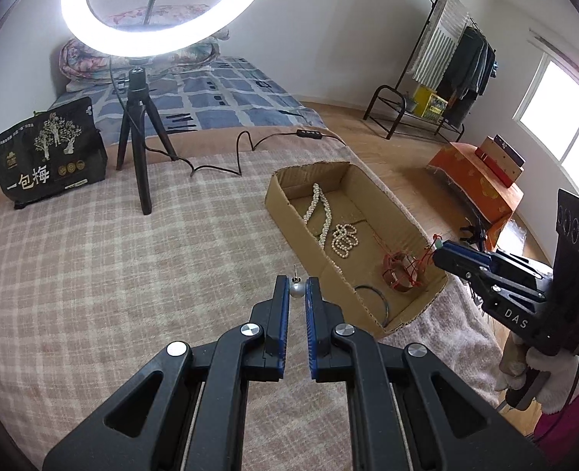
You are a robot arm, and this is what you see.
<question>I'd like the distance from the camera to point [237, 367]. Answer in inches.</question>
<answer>Approximately 2.5 inches.</answer>
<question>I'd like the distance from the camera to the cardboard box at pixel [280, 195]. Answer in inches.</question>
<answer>Approximately 11.8 inches.</answer>
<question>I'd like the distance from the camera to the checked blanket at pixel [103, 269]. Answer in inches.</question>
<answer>Approximately 8.9 inches.</answer>
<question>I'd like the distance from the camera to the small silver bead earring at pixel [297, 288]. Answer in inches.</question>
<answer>Approximately 4.8 inches.</answer>
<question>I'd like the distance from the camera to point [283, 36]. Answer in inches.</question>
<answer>Approximately 45.6 inches.</answer>
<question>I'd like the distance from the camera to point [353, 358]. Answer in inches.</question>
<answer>Approximately 2.7 inches.</answer>
